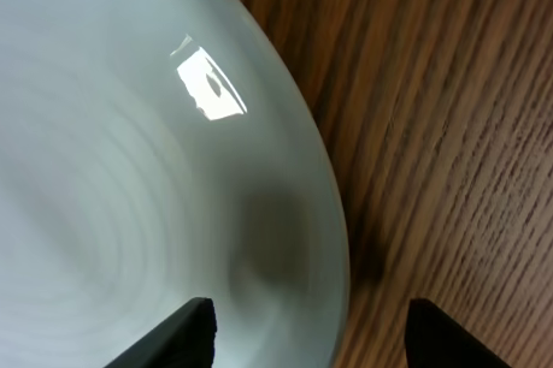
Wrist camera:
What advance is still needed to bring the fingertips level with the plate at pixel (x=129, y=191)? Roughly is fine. 21 mm
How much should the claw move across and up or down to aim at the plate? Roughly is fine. 46 mm to the left; 25 mm up
